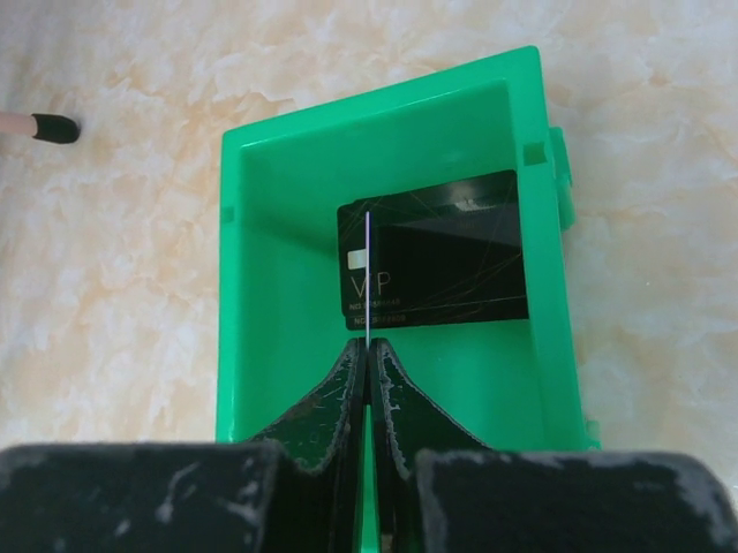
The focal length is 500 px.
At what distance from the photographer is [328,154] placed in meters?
0.19

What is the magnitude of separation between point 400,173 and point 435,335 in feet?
0.24

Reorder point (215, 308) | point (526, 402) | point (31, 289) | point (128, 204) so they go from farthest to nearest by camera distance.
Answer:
point (31, 289) → point (128, 204) → point (215, 308) → point (526, 402)

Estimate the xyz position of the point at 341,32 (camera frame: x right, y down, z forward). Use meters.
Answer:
(-0.015, -0.135, 0.277)

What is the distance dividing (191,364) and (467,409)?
161 mm

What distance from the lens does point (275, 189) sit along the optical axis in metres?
0.20

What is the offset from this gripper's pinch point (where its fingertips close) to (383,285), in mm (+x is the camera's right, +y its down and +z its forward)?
(6, -18, 71)

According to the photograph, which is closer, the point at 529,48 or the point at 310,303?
the point at 529,48

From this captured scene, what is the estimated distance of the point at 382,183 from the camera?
0.21 meters

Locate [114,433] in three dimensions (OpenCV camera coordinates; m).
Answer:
(-0.154, 0.095, 0.303)

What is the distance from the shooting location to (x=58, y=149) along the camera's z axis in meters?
0.37

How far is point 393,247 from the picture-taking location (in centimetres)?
21.7

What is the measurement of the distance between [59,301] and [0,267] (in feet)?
0.26

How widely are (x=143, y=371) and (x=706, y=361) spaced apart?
0.29 meters

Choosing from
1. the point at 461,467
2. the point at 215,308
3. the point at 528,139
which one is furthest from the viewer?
the point at 215,308

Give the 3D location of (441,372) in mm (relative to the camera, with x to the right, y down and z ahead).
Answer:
(32, 43, 220)

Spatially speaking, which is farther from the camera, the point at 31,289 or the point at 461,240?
the point at 31,289

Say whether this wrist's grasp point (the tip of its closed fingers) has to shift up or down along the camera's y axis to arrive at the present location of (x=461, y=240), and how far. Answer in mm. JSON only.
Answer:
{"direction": "up", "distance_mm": 36}

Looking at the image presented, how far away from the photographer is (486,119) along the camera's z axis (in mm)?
166

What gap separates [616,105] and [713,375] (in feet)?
0.38

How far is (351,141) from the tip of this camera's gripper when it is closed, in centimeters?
7.8

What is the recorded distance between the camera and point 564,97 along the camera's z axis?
0.22 metres

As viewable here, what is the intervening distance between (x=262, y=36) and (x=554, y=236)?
24.2 cm

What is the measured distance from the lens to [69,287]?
1.122 ft

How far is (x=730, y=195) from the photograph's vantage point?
186mm

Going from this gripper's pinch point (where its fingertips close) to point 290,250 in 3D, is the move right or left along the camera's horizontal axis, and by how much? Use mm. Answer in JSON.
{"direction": "left", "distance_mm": 32}

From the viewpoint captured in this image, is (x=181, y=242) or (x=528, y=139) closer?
(x=528, y=139)
